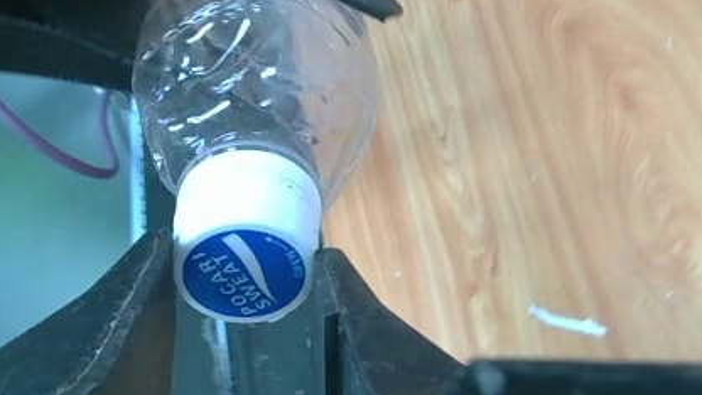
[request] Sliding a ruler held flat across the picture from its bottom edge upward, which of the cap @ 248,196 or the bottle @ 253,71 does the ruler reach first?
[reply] The cap.
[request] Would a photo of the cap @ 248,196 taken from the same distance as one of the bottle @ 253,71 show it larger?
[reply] No.
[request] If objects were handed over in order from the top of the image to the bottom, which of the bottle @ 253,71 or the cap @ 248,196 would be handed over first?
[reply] The bottle.
